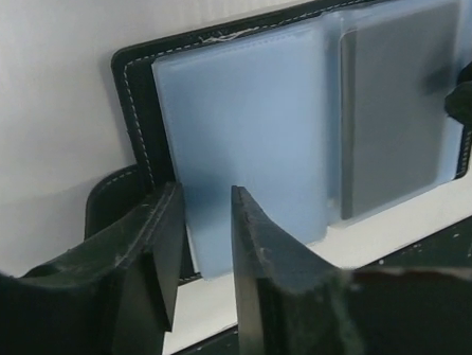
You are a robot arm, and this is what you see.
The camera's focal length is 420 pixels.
For the next grasp on the empty pocket, shift left or shift right?
a: left
b: right
b

How far off is the empty pocket from whoever took this picture?
a: 147 millimeters
b: 78 millimeters
a

